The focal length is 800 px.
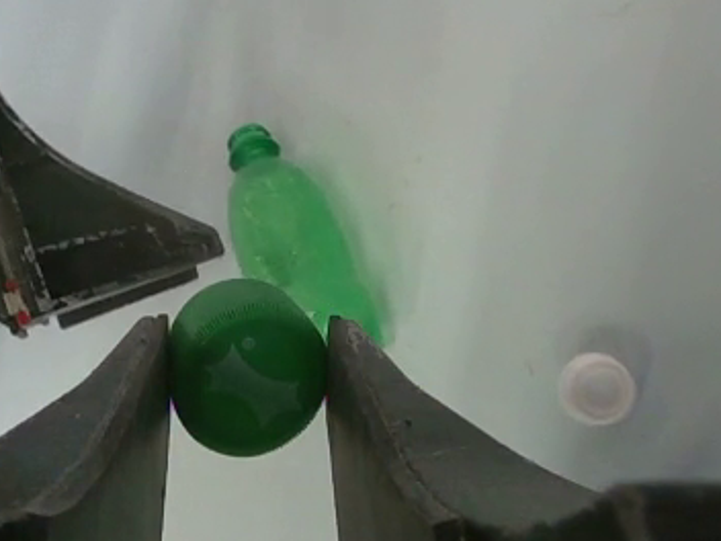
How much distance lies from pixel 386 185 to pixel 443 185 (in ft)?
0.12

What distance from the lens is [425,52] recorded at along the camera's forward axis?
1.538ft

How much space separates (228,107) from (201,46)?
6.5 cm

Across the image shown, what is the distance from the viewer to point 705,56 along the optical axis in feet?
1.27

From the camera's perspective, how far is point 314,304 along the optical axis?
1.328 feet

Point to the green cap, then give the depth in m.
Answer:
[248,371], 0.137 m

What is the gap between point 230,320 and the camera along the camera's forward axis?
0.14m

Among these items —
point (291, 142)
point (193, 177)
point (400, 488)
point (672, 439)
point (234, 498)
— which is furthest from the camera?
point (193, 177)

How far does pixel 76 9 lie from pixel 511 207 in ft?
1.51

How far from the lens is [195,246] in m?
0.34

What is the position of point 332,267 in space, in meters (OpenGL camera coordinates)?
(-0.015, 0.002, -0.419)

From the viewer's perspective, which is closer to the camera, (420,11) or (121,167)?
(420,11)

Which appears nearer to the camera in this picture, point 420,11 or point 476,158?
point 476,158

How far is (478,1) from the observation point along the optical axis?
458 mm

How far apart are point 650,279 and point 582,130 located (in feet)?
0.27

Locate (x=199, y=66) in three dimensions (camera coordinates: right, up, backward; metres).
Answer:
(-0.117, 0.149, -0.570)

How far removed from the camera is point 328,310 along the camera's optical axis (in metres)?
0.40

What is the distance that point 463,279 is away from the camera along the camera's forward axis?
0.42 meters
